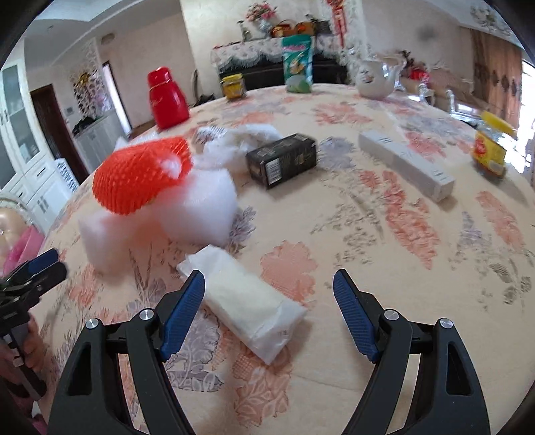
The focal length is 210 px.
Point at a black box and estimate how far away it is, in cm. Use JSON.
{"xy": [274, 163], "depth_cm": 22.9}
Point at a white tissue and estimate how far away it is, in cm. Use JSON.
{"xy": [260, 316], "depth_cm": 11.5}
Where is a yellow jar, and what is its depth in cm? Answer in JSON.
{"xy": [233, 85], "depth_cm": 67.4}
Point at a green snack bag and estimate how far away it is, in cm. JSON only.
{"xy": [298, 53], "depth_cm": 55.4}
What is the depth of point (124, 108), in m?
2.983
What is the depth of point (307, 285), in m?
0.151
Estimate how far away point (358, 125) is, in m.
0.368
